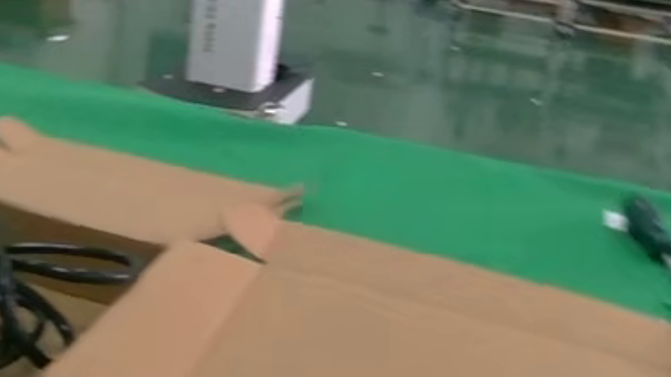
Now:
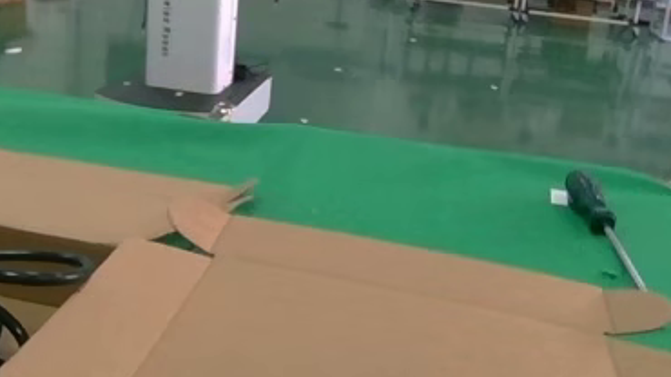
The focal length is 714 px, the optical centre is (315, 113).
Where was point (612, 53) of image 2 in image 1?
[656, 73]
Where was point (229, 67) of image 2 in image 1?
[270, 66]
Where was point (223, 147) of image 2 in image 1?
[267, 148]
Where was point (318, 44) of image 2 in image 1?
[358, 48]
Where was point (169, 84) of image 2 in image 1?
[210, 80]
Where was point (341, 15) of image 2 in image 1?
[383, 19]
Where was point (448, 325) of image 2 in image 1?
[509, 352]
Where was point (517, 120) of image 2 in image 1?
[557, 136]
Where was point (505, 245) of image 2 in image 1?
[559, 268]
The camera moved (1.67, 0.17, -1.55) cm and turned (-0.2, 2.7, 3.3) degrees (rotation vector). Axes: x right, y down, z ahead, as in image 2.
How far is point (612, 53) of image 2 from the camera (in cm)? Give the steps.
In image 1: (656, 73)
Lens distortion: small
Corrected for the turn = (656, 73) rotated by (0.2, -2.7, -3.3) degrees = (613, 53)
Disparity in x = 613 - 612 = 1 px, too small to triangulate
Estimated depth ≈ 512.5 cm
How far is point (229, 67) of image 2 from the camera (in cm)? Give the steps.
In image 1: (270, 66)
Lens distortion: small
Corrected for the turn = (270, 66) rotated by (0.2, -2.7, -3.3) degrees = (233, 67)
Disparity in x = 233 - 229 = 4 px, too small to triangulate
Estimated depth ≈ 274.3 cm
